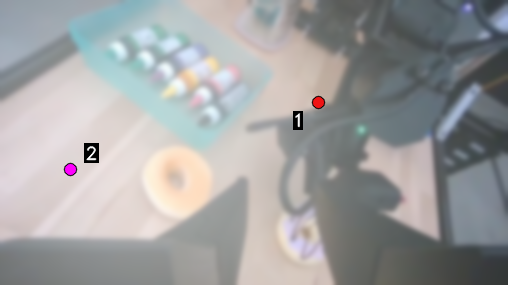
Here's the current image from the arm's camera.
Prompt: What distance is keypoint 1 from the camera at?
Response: The distance between the lens and keypoint 1 is 21.8 inches.

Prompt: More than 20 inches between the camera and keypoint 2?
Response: no

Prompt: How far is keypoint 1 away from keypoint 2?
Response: The estimated distance from keypoint 2 to keypoint 1 is 17.8 inches.

